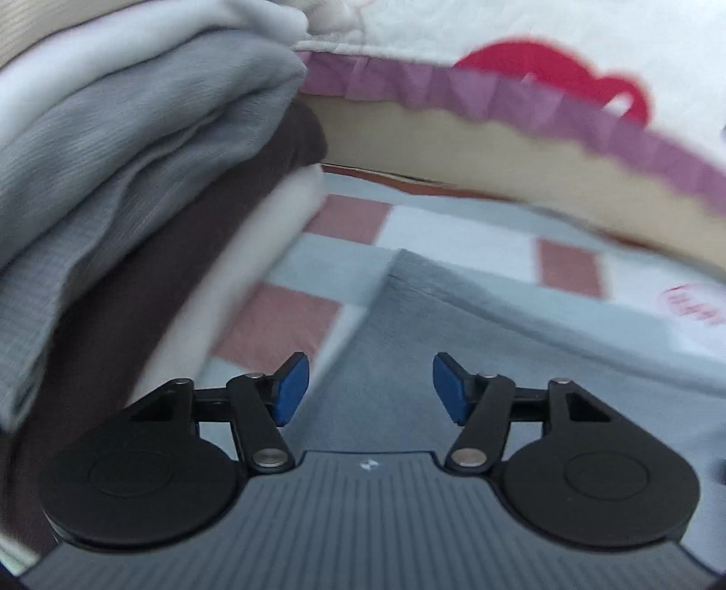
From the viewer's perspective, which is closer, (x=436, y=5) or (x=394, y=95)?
(x=436, y=5)

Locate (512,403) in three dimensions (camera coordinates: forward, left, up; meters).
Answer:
(0.089, -0.043, -0.033)

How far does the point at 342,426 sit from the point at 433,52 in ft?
1.012

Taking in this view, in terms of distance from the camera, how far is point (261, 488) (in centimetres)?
5.1

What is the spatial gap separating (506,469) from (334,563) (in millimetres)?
38

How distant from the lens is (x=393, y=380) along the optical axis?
0.688 ft

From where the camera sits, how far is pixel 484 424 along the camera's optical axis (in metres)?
0.074

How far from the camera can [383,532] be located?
0.139 ft

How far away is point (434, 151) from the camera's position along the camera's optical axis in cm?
31.9

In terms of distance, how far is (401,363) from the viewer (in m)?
0.219

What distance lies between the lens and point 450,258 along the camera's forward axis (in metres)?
0.288

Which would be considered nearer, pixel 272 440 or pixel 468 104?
pixel 272 440

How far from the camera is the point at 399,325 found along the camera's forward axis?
23.9cm

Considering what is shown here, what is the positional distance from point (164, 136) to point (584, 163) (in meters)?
0.334

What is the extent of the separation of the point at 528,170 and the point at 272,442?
325mm

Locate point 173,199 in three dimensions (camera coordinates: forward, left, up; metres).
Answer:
(0.144, 0.096, 0.045)

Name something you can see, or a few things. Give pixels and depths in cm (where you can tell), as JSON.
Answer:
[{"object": "grey garment", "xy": [477, 344]}, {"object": "checked sheet", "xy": [358, 223], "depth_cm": 32.2}]

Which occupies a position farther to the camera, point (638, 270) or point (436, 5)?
point (638, 270)
